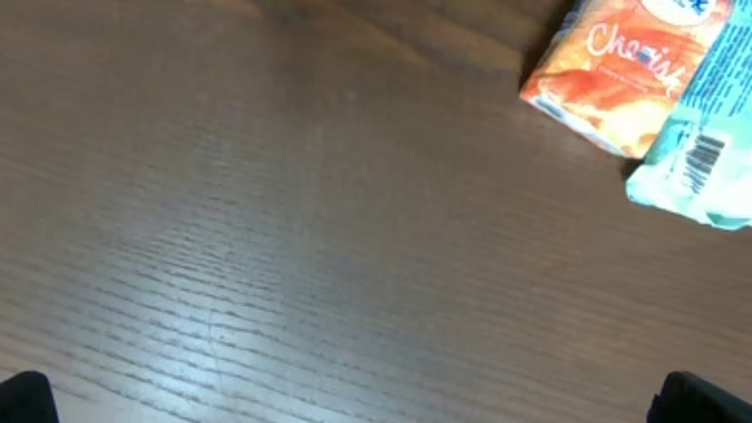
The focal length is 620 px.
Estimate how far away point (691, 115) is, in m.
0.251
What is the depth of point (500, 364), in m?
0.283
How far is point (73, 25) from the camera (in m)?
0.254
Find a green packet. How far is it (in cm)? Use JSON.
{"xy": [737, 171], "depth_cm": 24.8}
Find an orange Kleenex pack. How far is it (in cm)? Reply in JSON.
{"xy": [636, 37], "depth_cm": 24.1}
